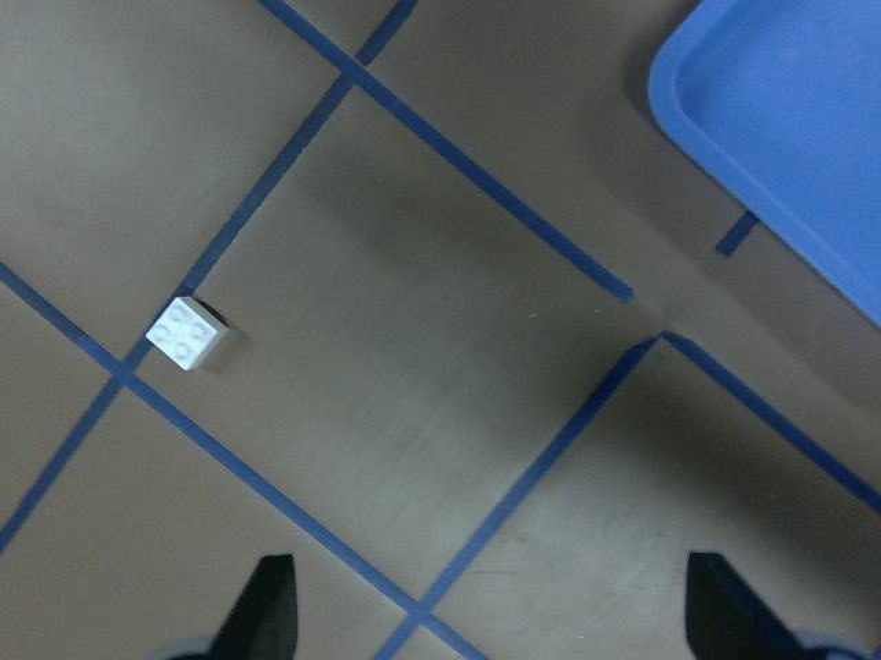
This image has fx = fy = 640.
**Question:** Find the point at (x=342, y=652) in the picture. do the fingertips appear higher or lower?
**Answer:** higher

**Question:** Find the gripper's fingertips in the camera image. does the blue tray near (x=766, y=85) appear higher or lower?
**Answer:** higher

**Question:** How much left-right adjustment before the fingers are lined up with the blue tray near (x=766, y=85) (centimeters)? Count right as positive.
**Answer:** 17.5

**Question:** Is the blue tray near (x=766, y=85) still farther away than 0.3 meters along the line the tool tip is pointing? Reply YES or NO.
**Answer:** NO

